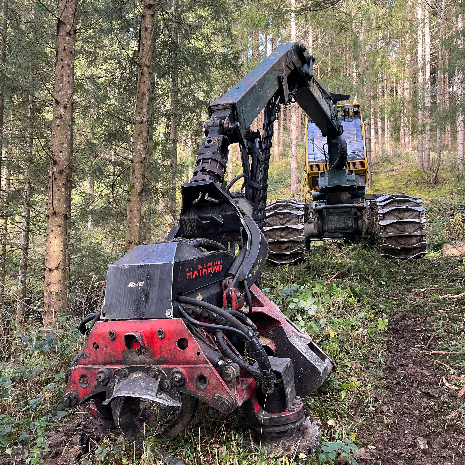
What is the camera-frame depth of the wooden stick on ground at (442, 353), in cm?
431.2
